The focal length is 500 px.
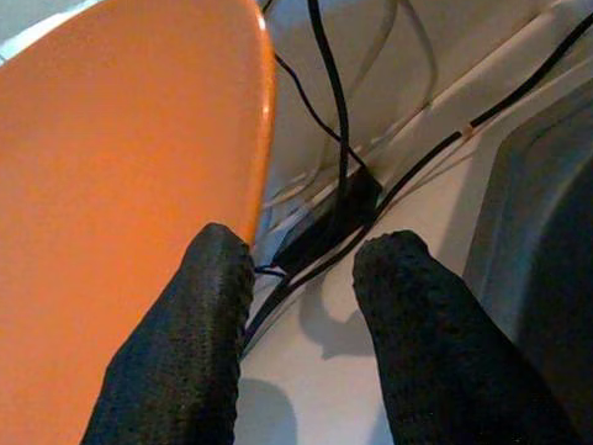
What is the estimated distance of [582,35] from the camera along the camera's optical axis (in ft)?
1.05

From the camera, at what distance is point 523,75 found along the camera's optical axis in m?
0.35

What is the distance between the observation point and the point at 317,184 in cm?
50.9

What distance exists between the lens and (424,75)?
394 millimetres

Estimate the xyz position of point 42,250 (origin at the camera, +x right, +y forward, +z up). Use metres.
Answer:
(-0.101, 0.190, -0.011)

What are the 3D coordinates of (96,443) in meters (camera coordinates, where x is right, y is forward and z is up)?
(-0.024, 0.059, -0.027)

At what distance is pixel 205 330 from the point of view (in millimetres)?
69

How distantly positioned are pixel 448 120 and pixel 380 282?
1.099 ft

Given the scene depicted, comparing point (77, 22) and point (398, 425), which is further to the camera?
point (77, 22)

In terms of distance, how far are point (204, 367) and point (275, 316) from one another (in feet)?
1.39

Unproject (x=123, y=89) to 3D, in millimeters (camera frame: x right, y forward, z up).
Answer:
(-65, 179, 50)

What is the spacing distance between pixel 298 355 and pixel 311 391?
0.06 meters

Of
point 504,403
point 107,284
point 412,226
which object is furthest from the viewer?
point 412,226

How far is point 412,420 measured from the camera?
0.07 metres

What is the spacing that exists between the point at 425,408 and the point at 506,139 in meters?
0.29

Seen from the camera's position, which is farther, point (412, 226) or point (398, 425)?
point (412, 226)

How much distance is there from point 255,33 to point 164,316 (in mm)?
88

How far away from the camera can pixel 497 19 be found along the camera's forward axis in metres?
0.35

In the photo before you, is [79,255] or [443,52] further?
[443,52]

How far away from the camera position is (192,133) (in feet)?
0.50

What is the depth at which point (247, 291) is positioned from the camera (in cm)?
8.9

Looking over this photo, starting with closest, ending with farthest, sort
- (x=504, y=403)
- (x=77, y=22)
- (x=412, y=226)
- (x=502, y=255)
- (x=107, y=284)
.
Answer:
(x=504, y=403) → (x=107, y=284) → (x=77, y=22) → (x=502, y=255) → (x=412, y=226)

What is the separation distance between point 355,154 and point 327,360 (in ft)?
0.67
